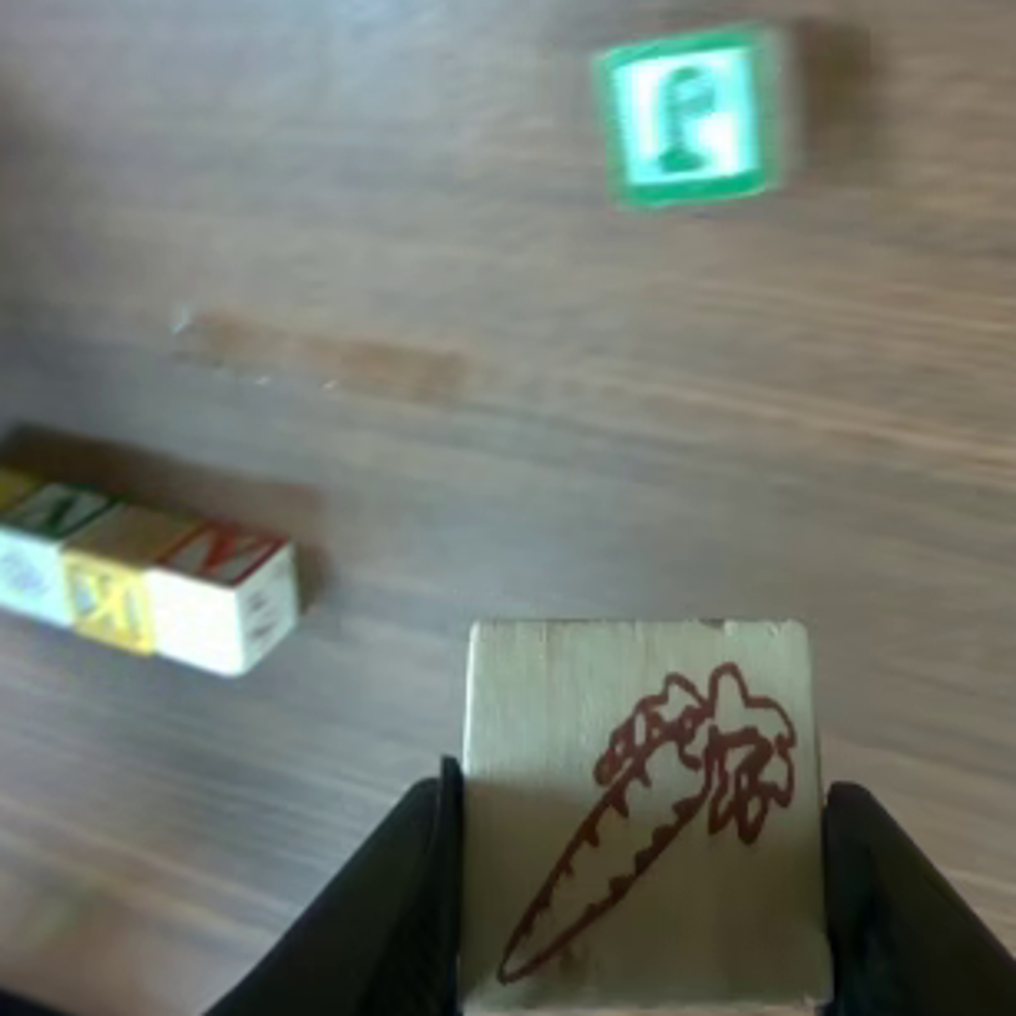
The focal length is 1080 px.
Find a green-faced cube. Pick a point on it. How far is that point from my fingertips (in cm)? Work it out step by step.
Where the fingertips would meet: at (646, 834), depth ≈ 9.5 cm
Green-faced cube: at (693, 110), depth ≈ 20.2 cm
Forward = object depth - fingertip depth = 20.2 - 9.5 = 10.7 cm
Right of the fingertips ≈ 0.9 cm
Down from the fingertips ≈ -9.7 cm
Distance = √(forward² + right² + down²) = √(10.7² + 0.9² + (-9.7)²) = 14.5 cm
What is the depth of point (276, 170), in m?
0.267
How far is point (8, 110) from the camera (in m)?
0.285
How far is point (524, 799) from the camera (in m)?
0.092
